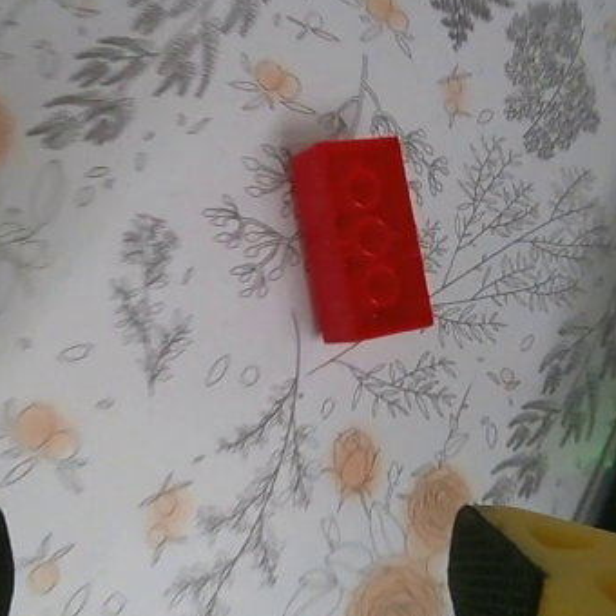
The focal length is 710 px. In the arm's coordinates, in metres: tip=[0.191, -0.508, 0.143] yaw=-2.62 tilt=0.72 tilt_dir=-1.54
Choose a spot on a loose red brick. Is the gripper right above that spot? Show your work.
Loose red brick: at (359, 236)
Going straight down, the gripper lands at: (73, 465)
Offset right in the picture ≈ 0.085 m
Offset up in the picture ≈ 0.069 m
Picture right, in the arm's axes = (cos(yaw), sin(yaw)) = (cos(-2.62), sin(-2.62)) = (-0.867, -0.498)
Picture up, in the arm's axes = (-sin(yaw), cos(yaw)) = (0.498, -0.867)
Move = offset right × picture right + offset up × picture up = 0.085 × (-0.867, -0.498) + 0.069 × (0.498, -0.867) = (-0.039, -0.102) m
Target = tip + move = (0.191, -0.508) + (-0.039, -0.102) = (0.152, -0.610) m
Length of the move = √((-0.039)² + (-0.102)²) = 0.109 m
Lined up (within 0.02 m)? 0.109 ≥ 0.02, so no
